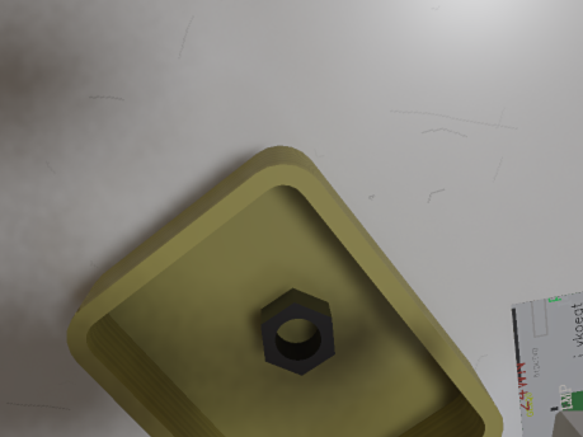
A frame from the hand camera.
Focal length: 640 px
Input: Need to know the nearer one: the point at <339, 229> or the tray at <214, 341>. Format: JSON
Output: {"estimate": "point at <339, 229>"}
Input: please estimate depth for the nut at <301, 351>
I need it in cm. Format: JSON
Output: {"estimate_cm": 18.0}
Input: What's the depth to the point at <226, 134> (cm)? Format: JSON
Output: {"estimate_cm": 16.9}
